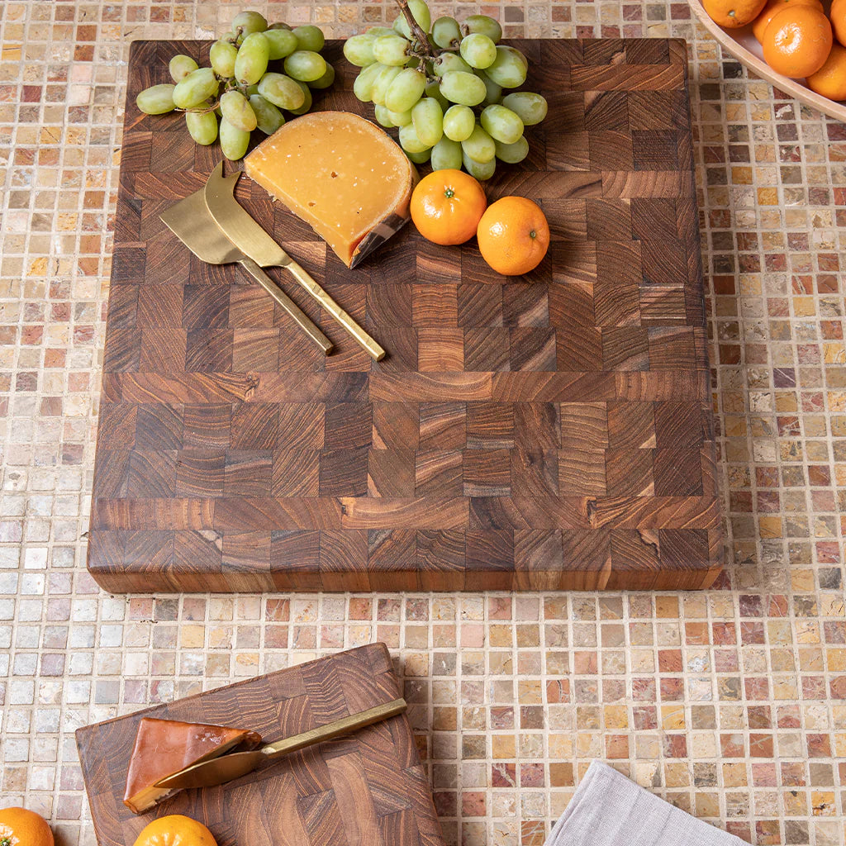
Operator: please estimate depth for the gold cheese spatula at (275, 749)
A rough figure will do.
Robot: approx. 1.01 meters
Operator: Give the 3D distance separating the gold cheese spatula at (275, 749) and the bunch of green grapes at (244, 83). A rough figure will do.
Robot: approx. 0.50 meters
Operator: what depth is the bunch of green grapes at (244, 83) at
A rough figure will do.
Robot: approx. 1.07 meters
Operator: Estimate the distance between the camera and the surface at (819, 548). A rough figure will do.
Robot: approx. 1.09 meters
